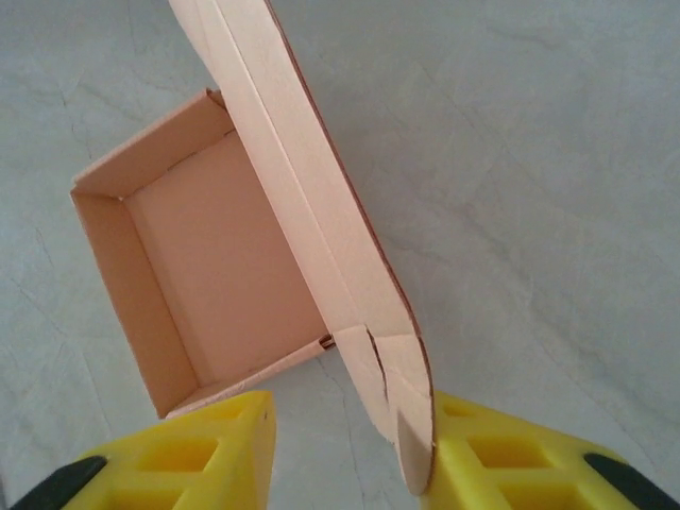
Query: What is the Euclidean distance from the gripper fingertips to the salmon paper box at x=241, y=262?
[A] 18.2 cm
[B] 31.9 cm
[C] 10.4 cm
Result: A
